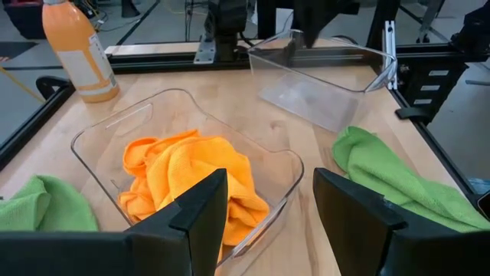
Horizontal alignment with the green cloth at (375, 168) requires moving which way, left or right?
With respect to the fingers, the green cloth at (375, 168) is located on the right.
If you want to line up with the orange cloth at (169, 163), is it a left or a right move?
Measured against the claw, the orange cloth at (169, 163) lies left.
